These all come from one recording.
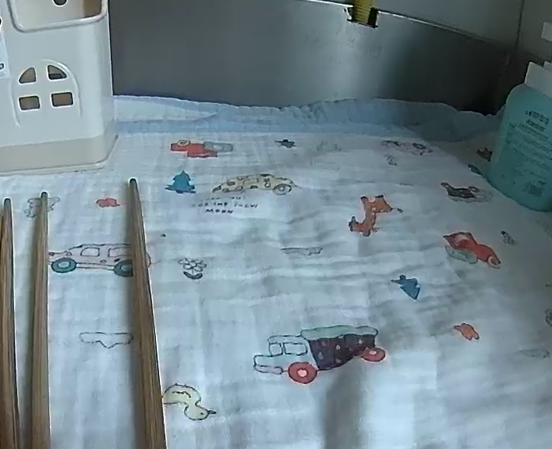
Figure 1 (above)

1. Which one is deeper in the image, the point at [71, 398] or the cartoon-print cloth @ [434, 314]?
The cartoon-print cloth @ [434, 314].
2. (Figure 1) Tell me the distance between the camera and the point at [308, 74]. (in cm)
Roughly 46.6 centimeters.
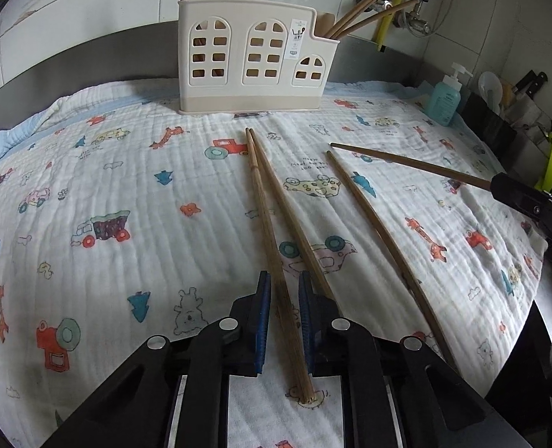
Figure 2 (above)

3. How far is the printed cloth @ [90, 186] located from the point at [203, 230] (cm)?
Roughly 12.2 centimeters.
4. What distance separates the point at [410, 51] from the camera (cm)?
Roughly 42.7 centimeters.
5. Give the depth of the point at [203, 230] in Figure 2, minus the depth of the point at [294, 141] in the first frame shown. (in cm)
-23.6 centimeters.
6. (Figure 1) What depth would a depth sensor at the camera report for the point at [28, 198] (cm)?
Roughly 27.5 centimeters.
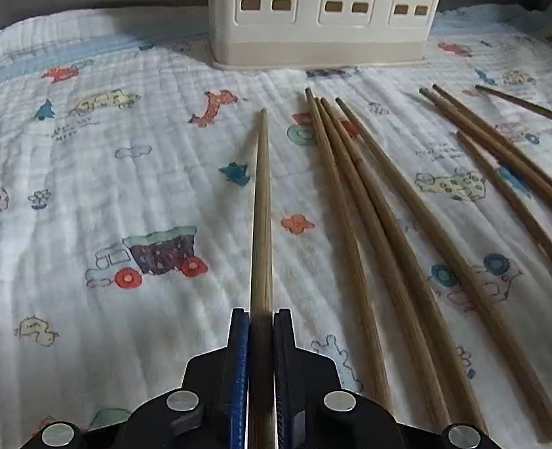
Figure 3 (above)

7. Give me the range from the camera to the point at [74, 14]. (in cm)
Roughly 29.7 centimeters.
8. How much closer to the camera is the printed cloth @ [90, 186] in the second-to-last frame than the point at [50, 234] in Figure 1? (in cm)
8.3 centimeters.
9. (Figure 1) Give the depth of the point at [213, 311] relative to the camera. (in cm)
Roughly 20.6 centimeters.
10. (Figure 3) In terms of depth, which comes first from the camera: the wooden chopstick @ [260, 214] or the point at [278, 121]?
The wooden chopstick @ [260, 214].
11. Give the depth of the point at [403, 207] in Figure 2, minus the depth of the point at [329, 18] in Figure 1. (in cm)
-24.2 centimeters.
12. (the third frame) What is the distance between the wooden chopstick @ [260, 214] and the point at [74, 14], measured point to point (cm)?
Roughly 28.5 centimeters.
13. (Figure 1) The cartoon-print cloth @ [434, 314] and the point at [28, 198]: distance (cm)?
Roughly 24.4 centimeters.
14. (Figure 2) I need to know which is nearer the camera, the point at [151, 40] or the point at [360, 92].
The point at [151, 40].
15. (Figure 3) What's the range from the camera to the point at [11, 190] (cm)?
Roughly 19.3 centimeters.
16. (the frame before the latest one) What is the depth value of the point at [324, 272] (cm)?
Roughly 14.5 centimeters.
